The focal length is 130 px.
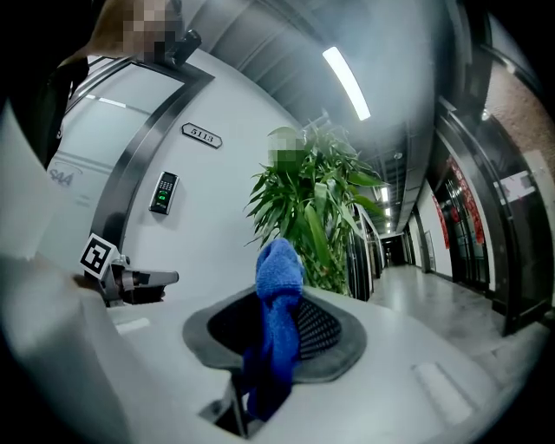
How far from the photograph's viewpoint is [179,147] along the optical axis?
53.6 centimetres

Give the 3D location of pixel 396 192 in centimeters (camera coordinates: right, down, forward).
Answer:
(405.8, -98.9, 353.9)

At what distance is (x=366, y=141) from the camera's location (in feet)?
7.006

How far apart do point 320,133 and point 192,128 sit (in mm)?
726

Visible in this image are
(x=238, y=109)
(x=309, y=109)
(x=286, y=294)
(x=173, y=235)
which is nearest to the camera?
(x=286, y=294)

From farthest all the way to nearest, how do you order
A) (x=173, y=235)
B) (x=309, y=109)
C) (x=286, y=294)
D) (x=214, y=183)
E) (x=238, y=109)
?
(x=309, y=109) → (x=238, y=109) → (x=214, y=183) → (x=173, y=235) → (x=286, y=294)

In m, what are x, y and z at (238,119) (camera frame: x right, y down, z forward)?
(-0.336, -0.849, 0.894)

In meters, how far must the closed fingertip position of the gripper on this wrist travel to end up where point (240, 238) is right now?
0.615

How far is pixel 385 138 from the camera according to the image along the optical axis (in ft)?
6.460

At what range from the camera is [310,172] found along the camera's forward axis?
0.505 m

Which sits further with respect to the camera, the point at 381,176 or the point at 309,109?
the point at 381,176

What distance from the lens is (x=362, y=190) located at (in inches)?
131.55

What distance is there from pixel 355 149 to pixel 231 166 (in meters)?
2.773

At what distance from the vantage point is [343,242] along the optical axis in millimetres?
491

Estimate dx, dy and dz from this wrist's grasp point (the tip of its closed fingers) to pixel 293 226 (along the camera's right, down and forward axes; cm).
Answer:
(5.5, -3.7, 31.1)

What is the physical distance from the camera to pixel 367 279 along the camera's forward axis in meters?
2.698

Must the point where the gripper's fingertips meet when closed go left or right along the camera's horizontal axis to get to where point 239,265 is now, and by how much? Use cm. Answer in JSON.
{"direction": "left", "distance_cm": 19.4}

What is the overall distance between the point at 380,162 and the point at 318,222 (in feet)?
11.649

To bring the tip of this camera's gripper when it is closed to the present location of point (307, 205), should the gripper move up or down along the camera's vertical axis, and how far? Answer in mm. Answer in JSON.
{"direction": "up", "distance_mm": 99}

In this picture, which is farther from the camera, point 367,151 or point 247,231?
point 367,151

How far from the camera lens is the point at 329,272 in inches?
18.90

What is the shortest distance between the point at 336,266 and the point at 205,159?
0.841 metres

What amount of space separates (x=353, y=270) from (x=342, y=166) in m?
2.390

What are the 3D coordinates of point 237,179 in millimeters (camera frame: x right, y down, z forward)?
(-255, -257, 764)

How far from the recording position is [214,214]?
615mm

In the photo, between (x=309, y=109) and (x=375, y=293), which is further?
(x=375, y=293)

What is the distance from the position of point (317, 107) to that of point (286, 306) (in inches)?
101.13
